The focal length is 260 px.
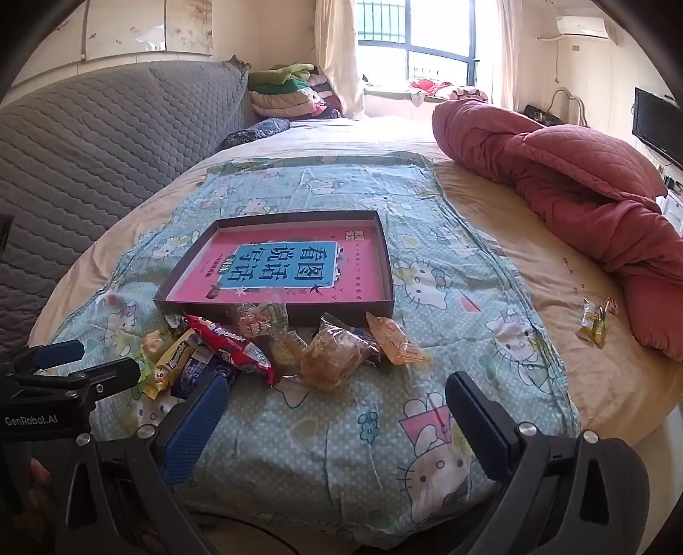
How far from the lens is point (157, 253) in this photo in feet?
1.367

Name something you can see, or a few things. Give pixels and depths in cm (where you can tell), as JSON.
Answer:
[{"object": "grey quilted headboard", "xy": [107, 128]}, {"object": "red pack", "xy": [231, 342], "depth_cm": 23.2}, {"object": "shallow dark box", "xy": [386, 265], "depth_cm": 32.5}, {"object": "rolled red quilt", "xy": [576, 179]}]

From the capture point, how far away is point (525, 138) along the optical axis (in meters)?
0.475

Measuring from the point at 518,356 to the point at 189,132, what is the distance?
1.354 m

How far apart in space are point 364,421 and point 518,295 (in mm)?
285

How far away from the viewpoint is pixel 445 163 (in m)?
0.766

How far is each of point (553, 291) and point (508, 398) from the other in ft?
0.777

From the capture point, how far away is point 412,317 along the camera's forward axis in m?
0.294

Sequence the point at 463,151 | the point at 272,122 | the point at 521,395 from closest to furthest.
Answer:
the point at 521,395 < the point at 463,151 < the point at 272,122

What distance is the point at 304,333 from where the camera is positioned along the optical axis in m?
0.287

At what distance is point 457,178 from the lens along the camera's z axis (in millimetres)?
663

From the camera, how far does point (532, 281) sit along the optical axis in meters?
0.338

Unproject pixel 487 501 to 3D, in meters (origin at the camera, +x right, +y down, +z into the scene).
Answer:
(0.133, 0.181, 0.152)

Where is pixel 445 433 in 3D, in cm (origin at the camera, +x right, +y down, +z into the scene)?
(9.3, 11.7, 19.3)

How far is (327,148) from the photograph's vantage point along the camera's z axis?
869mm

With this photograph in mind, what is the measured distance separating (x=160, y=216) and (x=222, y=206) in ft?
0.613

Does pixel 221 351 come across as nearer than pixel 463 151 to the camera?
Yes

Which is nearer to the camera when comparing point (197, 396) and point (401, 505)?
point (197, 396)
